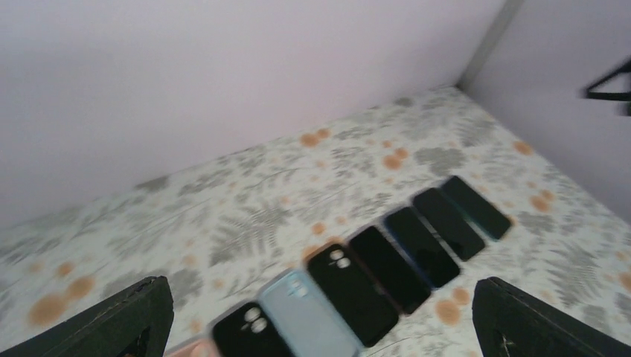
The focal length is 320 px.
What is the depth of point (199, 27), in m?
0.408
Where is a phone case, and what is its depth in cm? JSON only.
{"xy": [316, 332], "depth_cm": 44.6}
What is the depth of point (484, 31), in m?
0.812
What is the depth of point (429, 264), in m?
0.536
